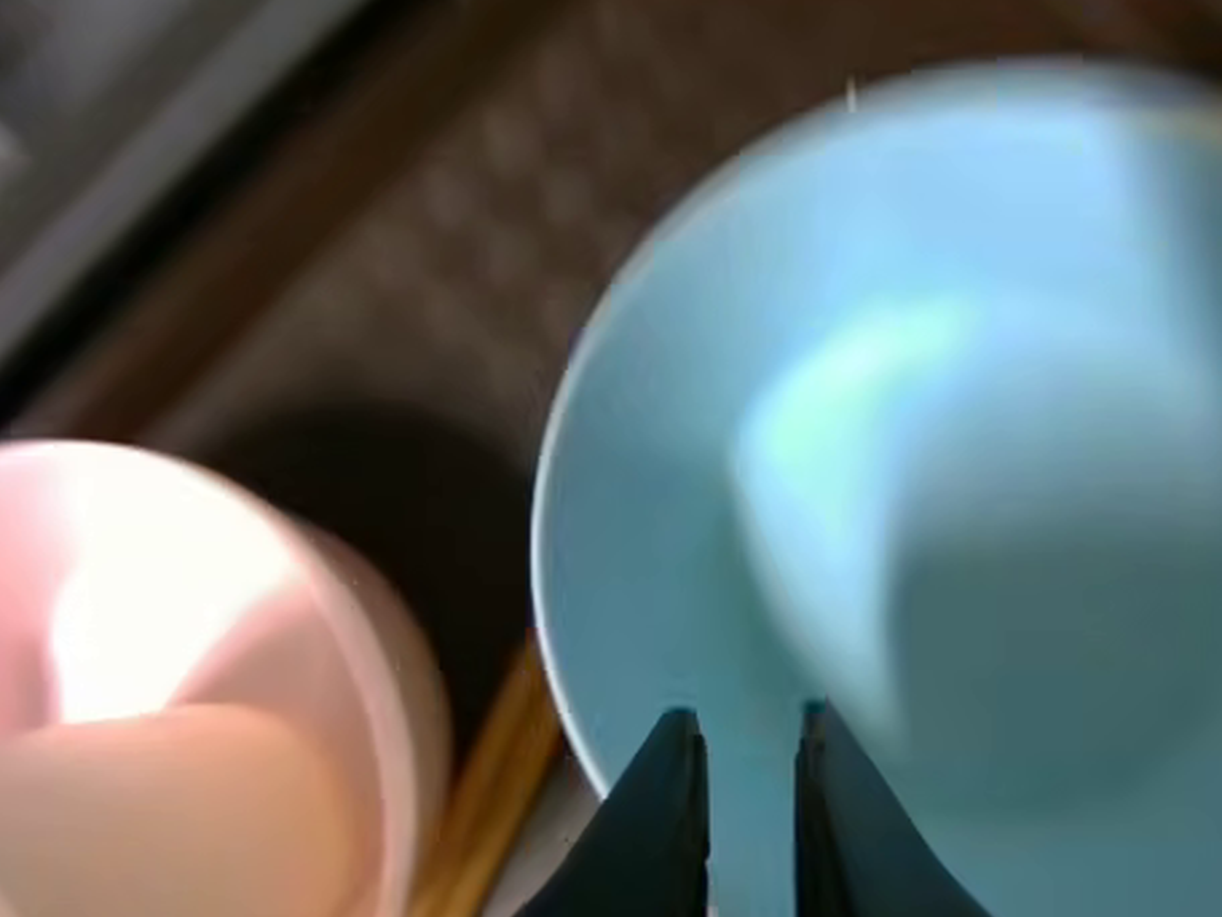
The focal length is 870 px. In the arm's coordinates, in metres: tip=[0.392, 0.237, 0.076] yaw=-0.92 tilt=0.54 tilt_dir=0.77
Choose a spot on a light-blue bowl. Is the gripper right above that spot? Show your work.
Light-blue bowl: at (1027, 467)
Spot straight below the gripper: (756, 691)
Gap right in the picture ≈ 0.051 m
Gap up in the picture ≈ 0.043 m
Picture right, in the arm's axes = (cos(yaw), sin(yaw)) = (cos(-0.92), sin(-0.92)) = (0.606, -0.796)
Picture up, in the arm's axes = (-sin(yaw), cos(yaw)) = (0.796, 0.606)
Move = gap right · picture right + gap up · picture up = 0.051 · (0.606, -0.796) + 0.043 · (0.796, 0.606) = (0.065, -0.015) m
Target = tip + move = (0.392, 0.237) + (0.065, -0.015) = (0.457, 0.222) m
Distance to move = √(0.065² + (-0.015)²) = 0.067 m
Lined up (within 0.02 m)? 0.067 ≥ 0.02, so no
